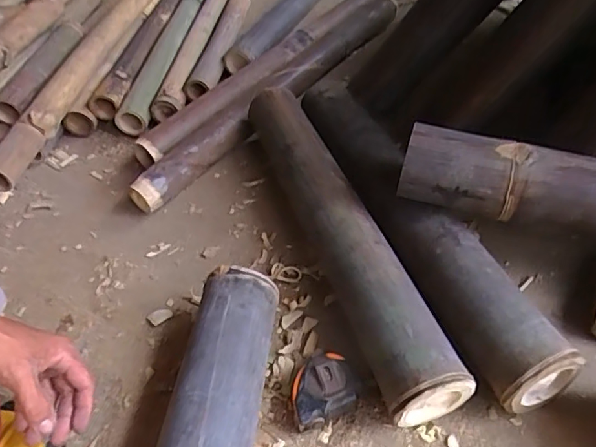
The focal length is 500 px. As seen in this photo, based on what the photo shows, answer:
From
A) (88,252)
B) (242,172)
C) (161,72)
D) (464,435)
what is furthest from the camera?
(161,72)

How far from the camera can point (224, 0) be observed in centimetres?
116.5

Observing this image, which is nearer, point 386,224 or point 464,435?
point 464,435

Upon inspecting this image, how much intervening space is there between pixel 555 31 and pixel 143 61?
2.337 feet

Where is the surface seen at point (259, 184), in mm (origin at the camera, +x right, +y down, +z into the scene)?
(-55, -56, 712)

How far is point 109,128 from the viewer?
0.847 meters

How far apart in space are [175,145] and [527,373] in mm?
545

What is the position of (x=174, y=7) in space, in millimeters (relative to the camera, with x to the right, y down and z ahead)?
(-271, -476, 1105)

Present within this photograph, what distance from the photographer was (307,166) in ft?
2.025

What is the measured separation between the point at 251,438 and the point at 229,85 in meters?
0.590

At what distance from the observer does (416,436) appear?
1.503 ft

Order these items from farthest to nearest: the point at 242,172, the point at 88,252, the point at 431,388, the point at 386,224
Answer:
the point at 242,172, the point at 88,252, the point at 386,224, the point at 431,388

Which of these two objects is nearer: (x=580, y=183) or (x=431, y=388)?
(x=431, y=388)

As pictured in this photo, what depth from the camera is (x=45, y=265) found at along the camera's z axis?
663 millimetres

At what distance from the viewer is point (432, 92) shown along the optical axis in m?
0.640

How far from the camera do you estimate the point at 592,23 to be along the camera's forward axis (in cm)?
47.2

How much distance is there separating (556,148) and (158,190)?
0.487m

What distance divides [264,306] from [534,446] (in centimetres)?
27.3

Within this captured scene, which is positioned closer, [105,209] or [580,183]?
[580,183]

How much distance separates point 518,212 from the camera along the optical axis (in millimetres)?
482

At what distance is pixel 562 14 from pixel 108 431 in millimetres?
591

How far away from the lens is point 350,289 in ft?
1.668

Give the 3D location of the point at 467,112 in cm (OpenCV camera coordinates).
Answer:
(21.3, -14.1, 63.3)
